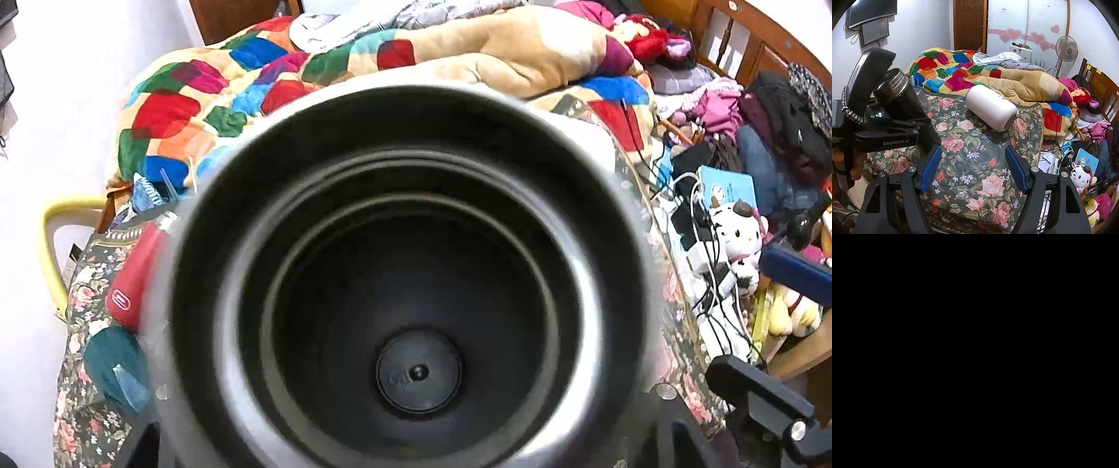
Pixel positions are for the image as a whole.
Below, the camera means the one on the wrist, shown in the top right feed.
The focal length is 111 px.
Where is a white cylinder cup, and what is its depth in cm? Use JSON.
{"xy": [992, 108], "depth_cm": 26.4}
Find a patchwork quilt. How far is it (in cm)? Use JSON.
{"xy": [975, 75], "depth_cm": 72.4}
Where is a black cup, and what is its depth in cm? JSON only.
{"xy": [903, 101], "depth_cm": 13.6}
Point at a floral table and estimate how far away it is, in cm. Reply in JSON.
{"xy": [975, 158], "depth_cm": 25.3}
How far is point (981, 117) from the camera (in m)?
0.30
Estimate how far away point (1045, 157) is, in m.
0.40
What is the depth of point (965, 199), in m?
0.19
